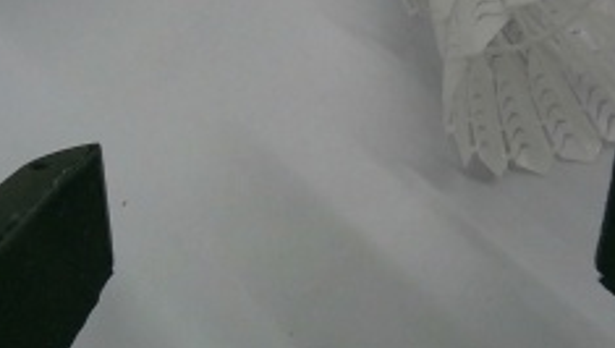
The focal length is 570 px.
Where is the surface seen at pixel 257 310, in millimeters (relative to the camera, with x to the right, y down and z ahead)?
(-11, 30, 130)

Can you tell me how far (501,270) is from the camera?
12.9 centimetres

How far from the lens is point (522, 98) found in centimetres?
14.9

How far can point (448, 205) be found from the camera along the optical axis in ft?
0.450

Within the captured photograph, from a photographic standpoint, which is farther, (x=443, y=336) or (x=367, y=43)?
(x=367, y=43)

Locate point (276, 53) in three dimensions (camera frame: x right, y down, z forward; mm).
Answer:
(-9, -35, 165)

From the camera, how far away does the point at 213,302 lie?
0.432 ft

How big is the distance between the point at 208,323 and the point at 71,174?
0.058 m

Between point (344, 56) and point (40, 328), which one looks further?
point (344, 56)

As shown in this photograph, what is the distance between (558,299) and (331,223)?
52 mm

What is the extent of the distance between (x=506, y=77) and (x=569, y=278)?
0.182ft

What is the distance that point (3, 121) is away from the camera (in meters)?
0.163

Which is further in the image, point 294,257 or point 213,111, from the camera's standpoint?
point 213,111

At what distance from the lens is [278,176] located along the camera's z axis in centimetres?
14.5

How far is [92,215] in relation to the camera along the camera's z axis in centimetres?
9.0

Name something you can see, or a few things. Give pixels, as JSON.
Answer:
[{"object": "shuttlecock", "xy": [535, 3]}]

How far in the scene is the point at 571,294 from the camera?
0.409 ft

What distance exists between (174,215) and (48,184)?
6.5cm
